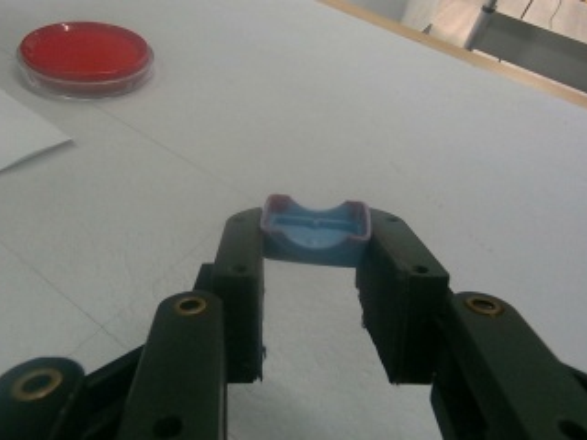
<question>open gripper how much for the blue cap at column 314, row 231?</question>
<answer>1.2 cm</answer>
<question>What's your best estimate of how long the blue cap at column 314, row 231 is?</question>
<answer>2.3 cm</answer>
